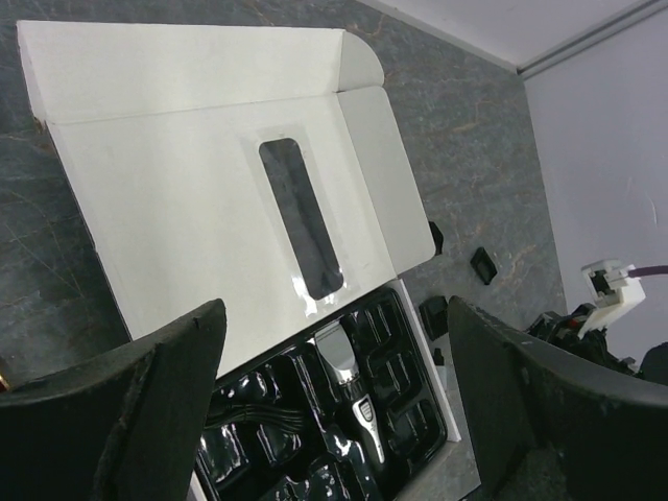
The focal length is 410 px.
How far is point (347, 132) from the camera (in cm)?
42.9
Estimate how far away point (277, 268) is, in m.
0.358
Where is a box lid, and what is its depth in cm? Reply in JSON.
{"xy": [177, 124], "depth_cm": 31.8}
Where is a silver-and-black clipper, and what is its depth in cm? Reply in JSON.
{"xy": [332, 343], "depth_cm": 40.8}
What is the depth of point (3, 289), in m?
0.290
